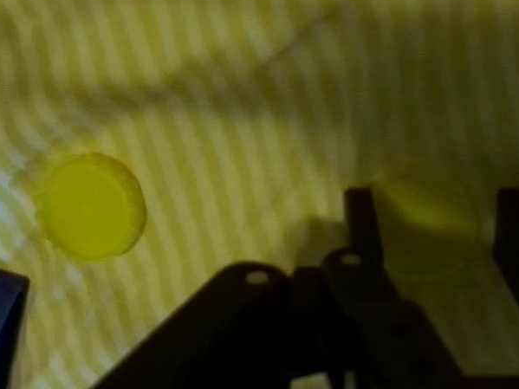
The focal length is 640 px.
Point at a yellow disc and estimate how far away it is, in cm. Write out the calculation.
Location: (92, 212)
Edges: (77, 155), (102, 258)
Apparent size = √((102 − 77)² + (258 − 155)²) = 106 px
Actual size ≈ 3.1 cm
Distance from the camera = focal length × actual size / apparent size = 640 × 3.1 / 106 = 18.7 cm
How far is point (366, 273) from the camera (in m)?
0.122
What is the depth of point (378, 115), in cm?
16.6
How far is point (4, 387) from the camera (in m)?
0.208
